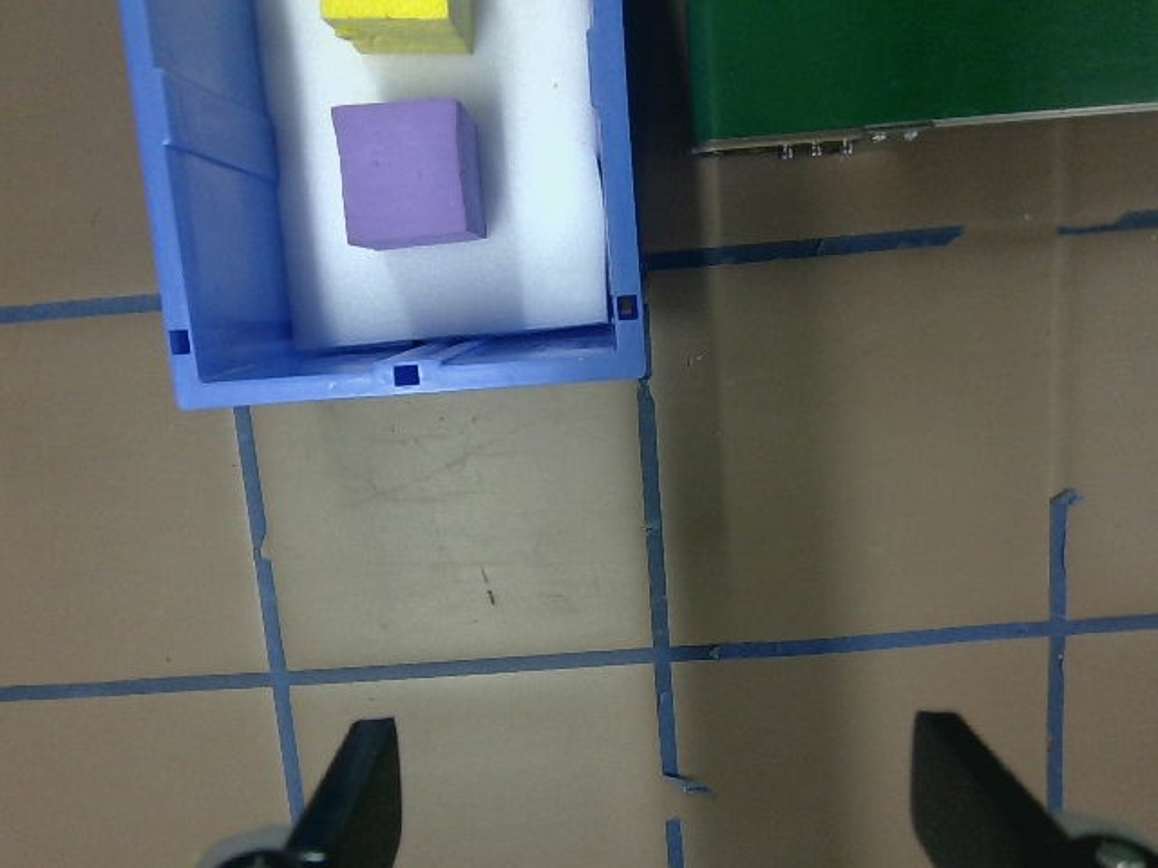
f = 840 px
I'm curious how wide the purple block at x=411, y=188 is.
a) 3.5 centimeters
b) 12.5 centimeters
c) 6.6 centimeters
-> c)
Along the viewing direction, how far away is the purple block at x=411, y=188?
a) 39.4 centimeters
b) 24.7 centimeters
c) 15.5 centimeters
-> a)
